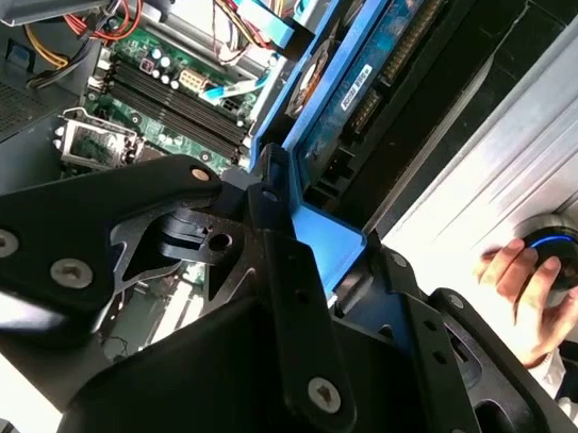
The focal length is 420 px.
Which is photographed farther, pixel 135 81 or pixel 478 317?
pixel 135 81

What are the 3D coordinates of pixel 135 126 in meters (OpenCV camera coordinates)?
(-0.149, -0.088, 0.406)

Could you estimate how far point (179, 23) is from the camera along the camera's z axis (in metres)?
0.36

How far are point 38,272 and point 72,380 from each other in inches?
0.68

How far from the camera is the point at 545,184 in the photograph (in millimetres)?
411

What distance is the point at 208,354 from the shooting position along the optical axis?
0.07 meters

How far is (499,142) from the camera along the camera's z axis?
1.296 ft

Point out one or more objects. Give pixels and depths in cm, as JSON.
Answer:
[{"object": "disk", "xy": [368, 82], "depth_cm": 13.1}]

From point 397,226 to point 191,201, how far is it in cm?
37.8

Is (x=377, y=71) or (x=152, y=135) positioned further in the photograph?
(x=152, y=135)

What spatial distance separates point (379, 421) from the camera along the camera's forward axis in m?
0.07

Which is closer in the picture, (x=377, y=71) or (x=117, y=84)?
(x=377, y=71)

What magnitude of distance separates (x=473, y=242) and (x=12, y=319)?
46.1cm

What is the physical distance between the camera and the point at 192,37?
1.203ft

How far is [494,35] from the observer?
119 millimetres

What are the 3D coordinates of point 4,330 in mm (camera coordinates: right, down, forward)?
(-43, 17, 62)

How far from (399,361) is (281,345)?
3.2 centimetres

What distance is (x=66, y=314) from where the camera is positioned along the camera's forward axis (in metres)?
0.06
